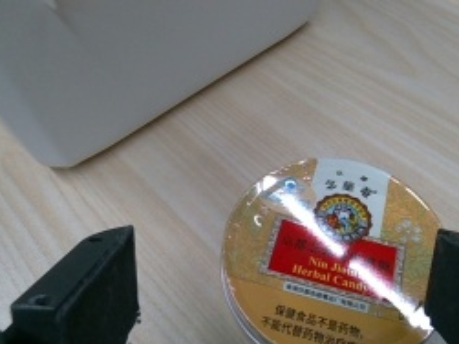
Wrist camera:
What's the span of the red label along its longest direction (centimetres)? close to 4 cm
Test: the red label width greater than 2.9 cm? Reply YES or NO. NO
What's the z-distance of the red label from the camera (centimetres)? Looks like 12 cm.
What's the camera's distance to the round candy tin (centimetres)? About 13 cm.
